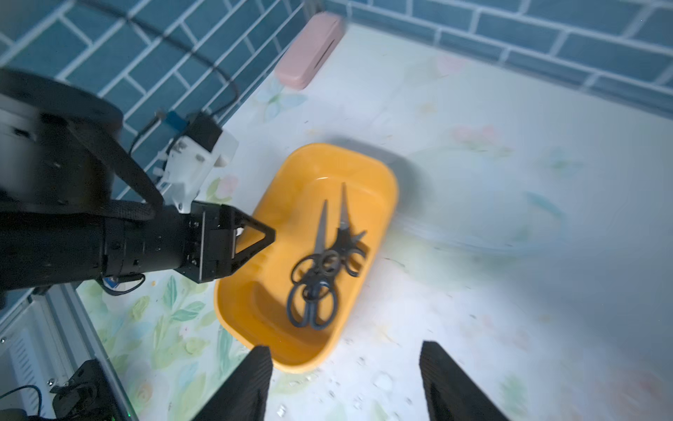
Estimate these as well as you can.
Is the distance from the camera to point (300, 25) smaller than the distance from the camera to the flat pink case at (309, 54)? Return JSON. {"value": false}
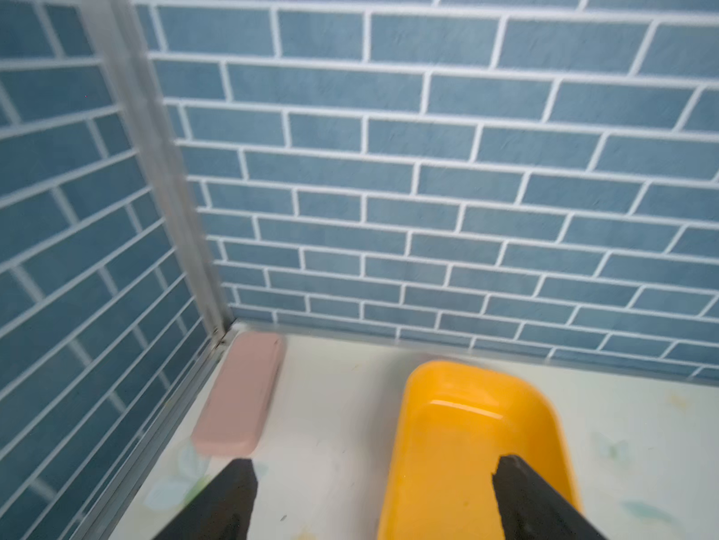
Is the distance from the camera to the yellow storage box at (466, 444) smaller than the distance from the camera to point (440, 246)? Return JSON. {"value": true}
